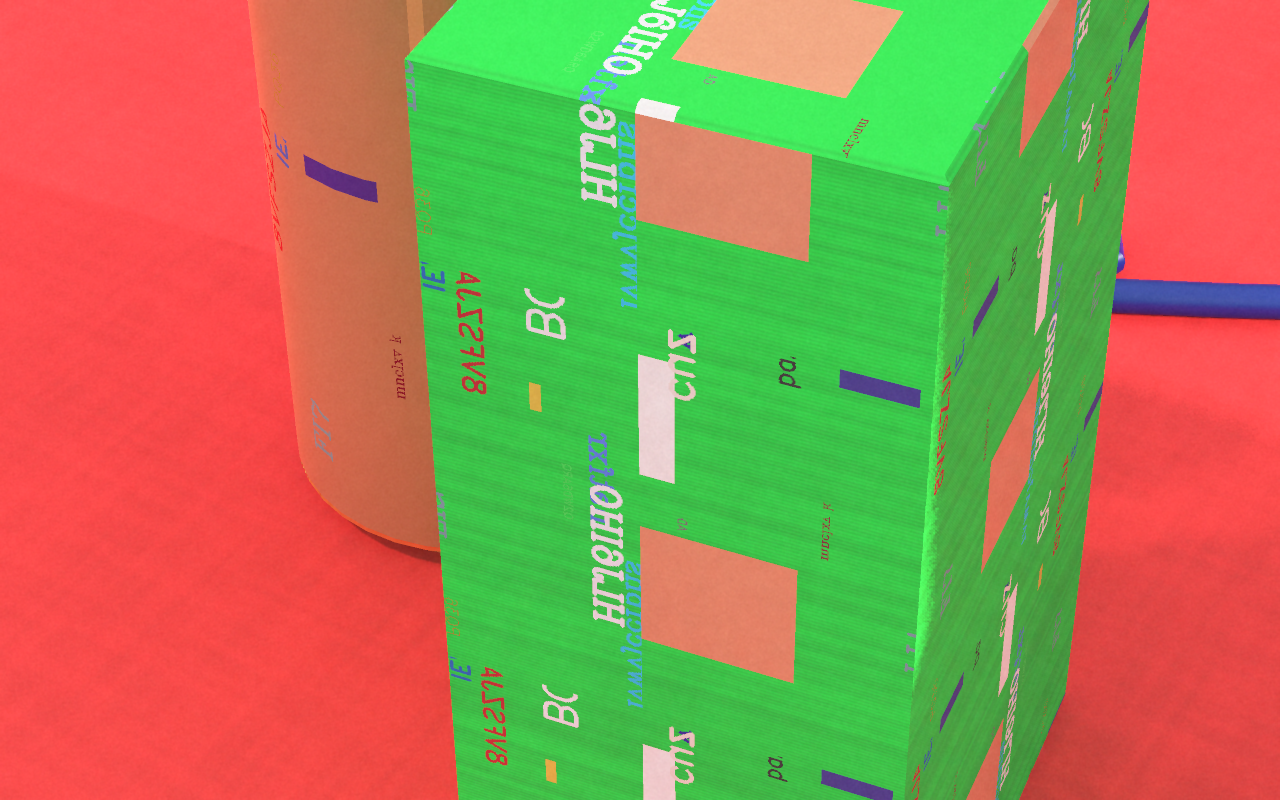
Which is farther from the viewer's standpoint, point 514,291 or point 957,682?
point 957,682

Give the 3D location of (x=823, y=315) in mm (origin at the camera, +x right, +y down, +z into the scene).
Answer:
(20, -9, 314)

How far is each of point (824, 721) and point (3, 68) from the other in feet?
1.04

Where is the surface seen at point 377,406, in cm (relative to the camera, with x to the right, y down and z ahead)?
(-4.3, 0.1, 46.5)

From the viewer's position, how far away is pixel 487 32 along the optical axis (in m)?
0.32

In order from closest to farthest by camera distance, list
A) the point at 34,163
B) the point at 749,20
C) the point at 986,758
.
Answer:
the point at 749,20, the point at 986,758, the point at 34,163

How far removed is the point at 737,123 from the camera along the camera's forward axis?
0.30 metres

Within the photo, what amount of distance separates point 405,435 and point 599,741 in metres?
0.11

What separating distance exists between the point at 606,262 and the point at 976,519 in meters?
0.06

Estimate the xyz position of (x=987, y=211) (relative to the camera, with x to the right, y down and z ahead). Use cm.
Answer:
(3.9, -2.1, 31.6)

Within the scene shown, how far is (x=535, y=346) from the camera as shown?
33.4 centimetres

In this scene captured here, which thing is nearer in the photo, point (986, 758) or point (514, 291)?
point (514, 291)

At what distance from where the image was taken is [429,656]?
18.44 inches

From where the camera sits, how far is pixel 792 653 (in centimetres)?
34.8

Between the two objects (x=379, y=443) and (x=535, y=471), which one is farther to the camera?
(x=379, y=443)

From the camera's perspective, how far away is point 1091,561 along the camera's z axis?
48.4cm

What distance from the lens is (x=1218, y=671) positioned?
464 millimetres

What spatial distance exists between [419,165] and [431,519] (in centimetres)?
16.0

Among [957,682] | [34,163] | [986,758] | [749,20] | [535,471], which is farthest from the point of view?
[34,163]

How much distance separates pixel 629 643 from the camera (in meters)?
0.36

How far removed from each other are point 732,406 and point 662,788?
0.07 m

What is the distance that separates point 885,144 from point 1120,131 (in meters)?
0.09

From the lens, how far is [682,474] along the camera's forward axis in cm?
33.7
